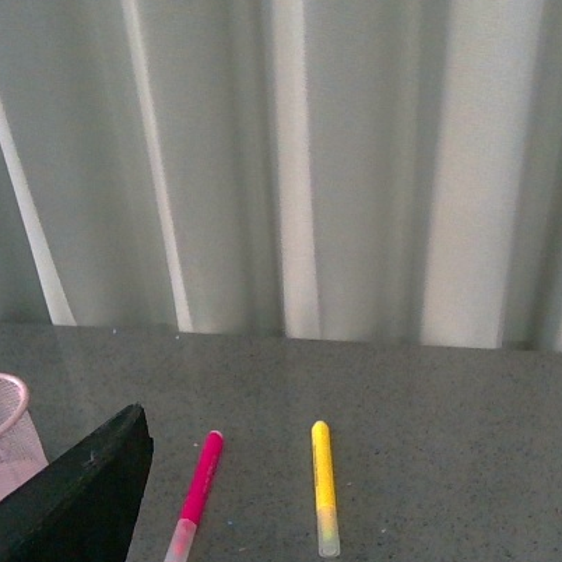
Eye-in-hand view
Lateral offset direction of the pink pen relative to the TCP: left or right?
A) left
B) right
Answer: A
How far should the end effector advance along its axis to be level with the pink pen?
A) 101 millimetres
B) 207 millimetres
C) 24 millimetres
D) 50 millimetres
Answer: B
